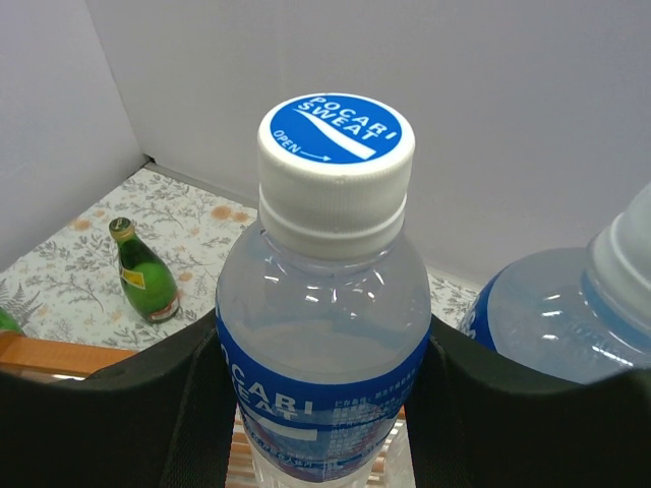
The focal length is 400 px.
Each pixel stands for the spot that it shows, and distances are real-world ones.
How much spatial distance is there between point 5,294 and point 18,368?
19.57 inches

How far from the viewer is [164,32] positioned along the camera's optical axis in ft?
2.148

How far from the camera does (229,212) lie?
78.3cm

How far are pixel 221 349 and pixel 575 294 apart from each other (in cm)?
8.9

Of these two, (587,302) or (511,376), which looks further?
(587,302)

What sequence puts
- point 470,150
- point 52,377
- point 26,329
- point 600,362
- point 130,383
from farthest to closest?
1. point 26,329
2. point 470,150
3. point 52,377
4. point 600,362
5. point 130,383

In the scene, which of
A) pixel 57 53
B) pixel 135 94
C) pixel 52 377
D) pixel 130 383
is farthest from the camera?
pixel 135 94

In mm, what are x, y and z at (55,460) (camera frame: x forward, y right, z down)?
(47, -32, 25)

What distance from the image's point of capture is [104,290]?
650 mm

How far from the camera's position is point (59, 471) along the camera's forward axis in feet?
0.157

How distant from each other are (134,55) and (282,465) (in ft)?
2.618

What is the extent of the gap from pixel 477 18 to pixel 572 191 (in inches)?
9.89

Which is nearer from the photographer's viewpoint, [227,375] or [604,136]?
[227,375]

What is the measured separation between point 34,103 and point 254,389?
2.577 feet

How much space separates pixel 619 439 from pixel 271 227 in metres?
0.063

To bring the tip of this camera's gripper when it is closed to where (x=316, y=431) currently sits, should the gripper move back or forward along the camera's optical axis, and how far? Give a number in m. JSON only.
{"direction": "back", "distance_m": 0.048}

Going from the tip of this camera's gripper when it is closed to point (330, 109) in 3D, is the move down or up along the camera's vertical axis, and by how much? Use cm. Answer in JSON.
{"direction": "up", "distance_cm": 4.6}

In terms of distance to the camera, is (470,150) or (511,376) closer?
(511,376)

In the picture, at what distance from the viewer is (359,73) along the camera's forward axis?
550mm

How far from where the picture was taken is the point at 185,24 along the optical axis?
2.055ft

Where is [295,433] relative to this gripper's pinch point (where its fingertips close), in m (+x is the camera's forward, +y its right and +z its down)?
(-0.046, -0.007, 0.029)

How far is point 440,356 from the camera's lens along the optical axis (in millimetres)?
89

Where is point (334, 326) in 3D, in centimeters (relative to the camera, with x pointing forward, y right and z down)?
(8.8, 0.2, 1.7)

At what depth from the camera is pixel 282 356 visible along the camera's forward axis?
90 millimetres

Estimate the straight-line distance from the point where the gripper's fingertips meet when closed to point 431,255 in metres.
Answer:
0.588

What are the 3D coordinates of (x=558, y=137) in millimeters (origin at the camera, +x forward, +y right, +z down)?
(485, 286, -136)

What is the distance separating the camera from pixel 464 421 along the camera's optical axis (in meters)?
0.072
